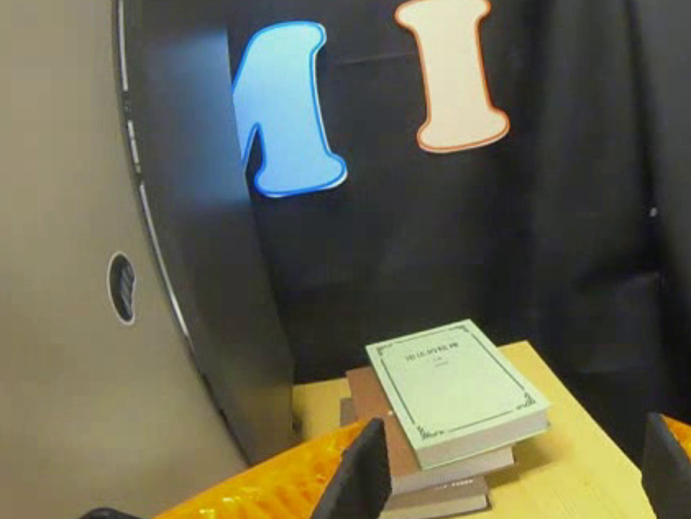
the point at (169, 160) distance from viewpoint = 38.5 cm
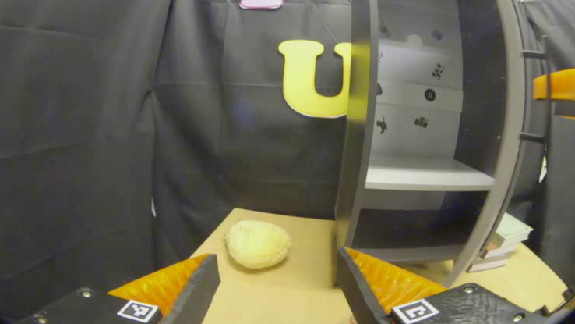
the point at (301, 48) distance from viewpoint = 81.9 cm
